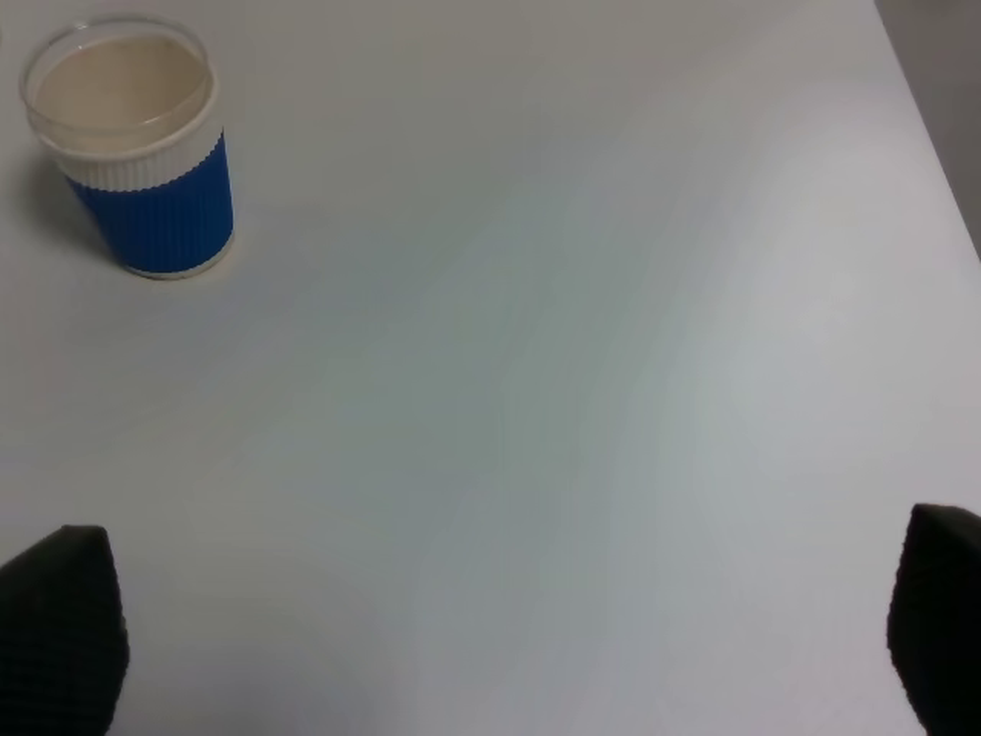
What vertical jog, in the gripper's own frame, puts the fingertips in line with the ridged blue-banded cup? Use cm.
up 3.6cm

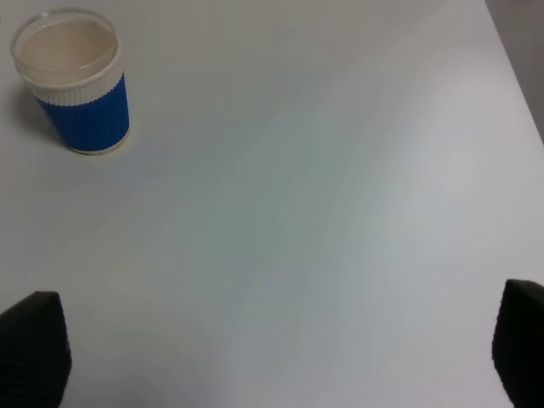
What vertical jog, in the gripper's own frame, puts the fingertips in line with the ridged blue-banded cup? Use cm.
up 3.6cm

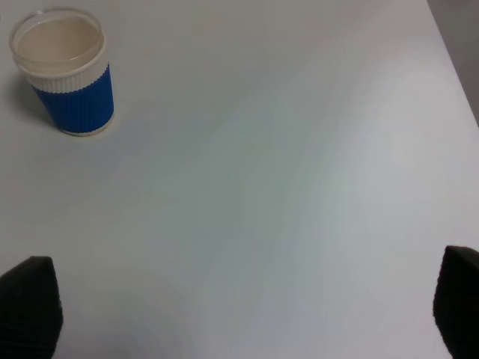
What vertical jog, in the gripper's own frame, puts the fingertips in line with the ridged blue-banded cup? Use cm.
up 3.6cm

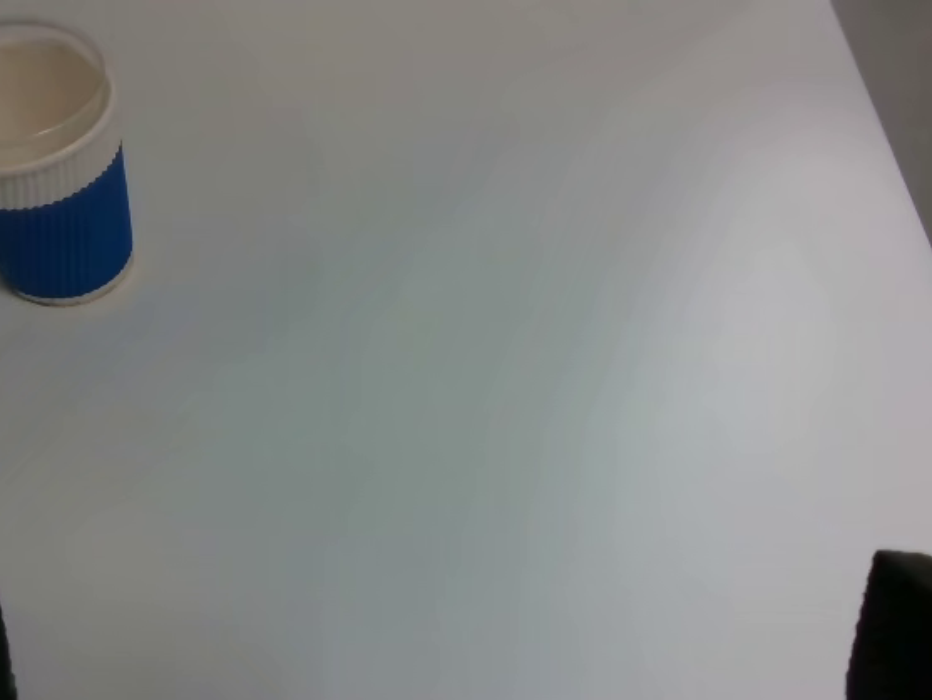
What vertical jog, in the gripper's own frame, puts the fingertips in line with the ridged blue-banded cup? Use cm.
up 3.5cm

